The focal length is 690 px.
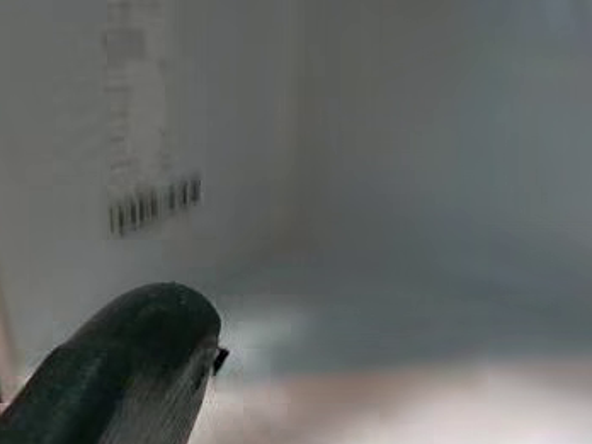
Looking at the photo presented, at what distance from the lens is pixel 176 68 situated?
0.34 m

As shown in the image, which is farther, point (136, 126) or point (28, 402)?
point (136, 126)

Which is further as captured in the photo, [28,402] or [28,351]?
[28,351]

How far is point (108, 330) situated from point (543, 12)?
0.966ft

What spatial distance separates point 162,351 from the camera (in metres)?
0.08

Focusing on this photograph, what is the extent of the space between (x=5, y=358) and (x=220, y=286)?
10.3cm

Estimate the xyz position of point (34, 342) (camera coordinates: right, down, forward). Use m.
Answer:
(-0.110, 0.052, 0.308)

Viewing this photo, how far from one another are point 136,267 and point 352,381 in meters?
0.12

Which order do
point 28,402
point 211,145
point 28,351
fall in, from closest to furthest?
point 28,402 < point 28,351 < point 211,145

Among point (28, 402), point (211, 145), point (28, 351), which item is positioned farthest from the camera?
point (211, 145)

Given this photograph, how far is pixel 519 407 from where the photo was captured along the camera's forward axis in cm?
27.9

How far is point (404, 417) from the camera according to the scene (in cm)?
27.5

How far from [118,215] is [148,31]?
8.4 centimetres

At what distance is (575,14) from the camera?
311 millimetres

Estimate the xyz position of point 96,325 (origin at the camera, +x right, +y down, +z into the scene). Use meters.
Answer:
(-0.024, 0.012, 0.085)

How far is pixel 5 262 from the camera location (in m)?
0.29

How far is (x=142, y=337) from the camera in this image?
0.269 ft

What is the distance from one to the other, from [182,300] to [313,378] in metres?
0.21

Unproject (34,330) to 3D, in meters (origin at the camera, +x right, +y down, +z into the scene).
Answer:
(-0.110, 0.047, 0.307)

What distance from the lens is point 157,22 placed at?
0.33 m

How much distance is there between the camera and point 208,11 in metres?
0.35
